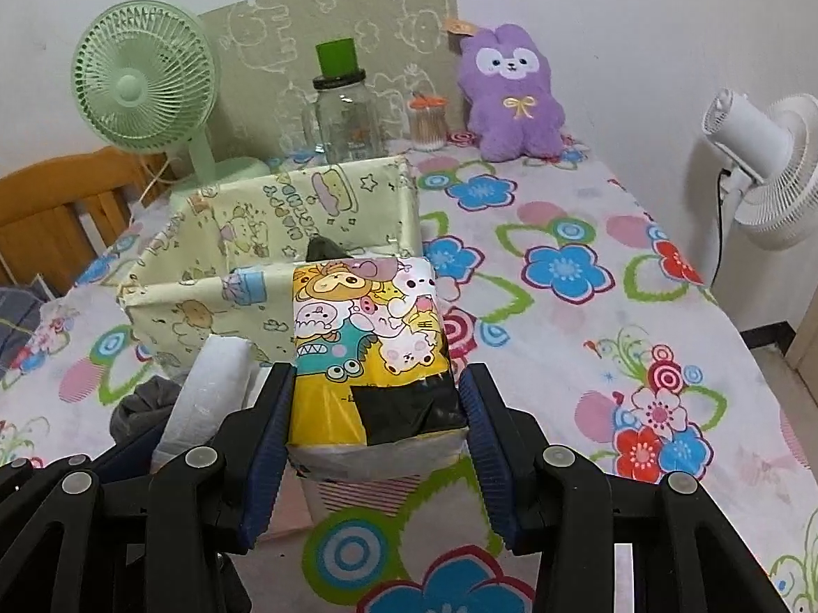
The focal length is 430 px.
Question: Suppose the yellow cartoon-animal tissue pack seen at (376, 403) doesn't move. Would the yellow bow seen at (519, 104) have to travel farther from the camera or closer to the camera to reach it?
Answer: closer

Question: Would moving the green desk fan seen at (144, 63) left or right bring it to the horizontal centre of the image?
Answer: right

Question: Given a 10 cm finger opening, is the yellow cartoon-animal tissue pack seen at (376, 403) too wide?
Answer: nope

